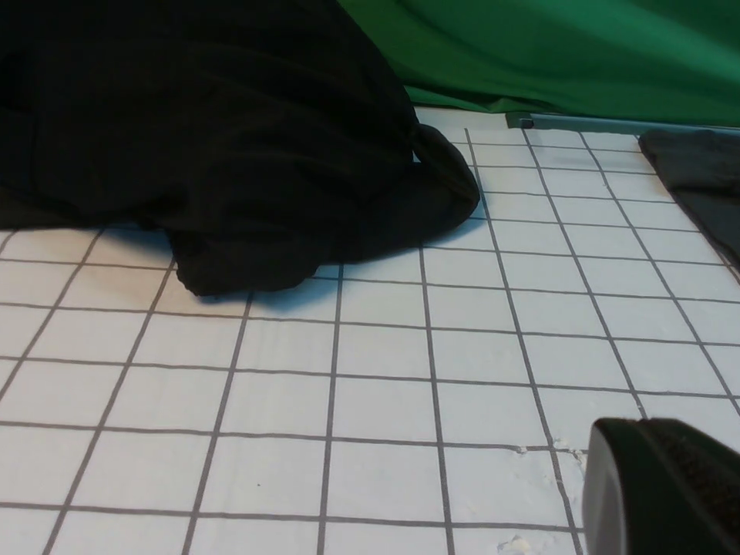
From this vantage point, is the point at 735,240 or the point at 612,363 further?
the point at 735,240

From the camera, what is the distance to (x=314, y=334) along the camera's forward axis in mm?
351

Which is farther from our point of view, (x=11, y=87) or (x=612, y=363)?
(x=11, y=87)

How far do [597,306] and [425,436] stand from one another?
0.14m

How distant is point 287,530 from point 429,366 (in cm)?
11.2

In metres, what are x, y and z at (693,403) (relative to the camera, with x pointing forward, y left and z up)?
(0.329, -0.154, -0.060)

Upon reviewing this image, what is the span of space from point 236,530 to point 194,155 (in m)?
0.19

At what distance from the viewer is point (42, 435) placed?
0.948 feet

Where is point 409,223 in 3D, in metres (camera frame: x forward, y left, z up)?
(0.410, -0.023, 0.032)

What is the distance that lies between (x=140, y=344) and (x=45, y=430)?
60 mm

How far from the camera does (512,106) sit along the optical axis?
59.5 cm

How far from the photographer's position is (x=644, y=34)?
22.34 inches

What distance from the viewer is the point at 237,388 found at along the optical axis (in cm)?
31.7

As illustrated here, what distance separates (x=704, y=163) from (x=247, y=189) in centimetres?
35.5

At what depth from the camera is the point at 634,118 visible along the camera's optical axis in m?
0.60

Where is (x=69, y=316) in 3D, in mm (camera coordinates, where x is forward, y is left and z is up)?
(352, 150, -20)

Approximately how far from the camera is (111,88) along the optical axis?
1.254 ft

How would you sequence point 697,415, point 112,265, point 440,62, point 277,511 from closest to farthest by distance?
point 277,511 → point 697,415 → point 112,265 → point 440,62

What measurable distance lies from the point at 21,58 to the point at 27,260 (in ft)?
0.38

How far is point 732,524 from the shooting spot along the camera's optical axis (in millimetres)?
85

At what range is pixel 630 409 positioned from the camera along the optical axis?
1.061 ft

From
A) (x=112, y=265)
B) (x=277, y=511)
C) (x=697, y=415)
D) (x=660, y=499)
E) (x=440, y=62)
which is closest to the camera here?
(x=660, y=499)
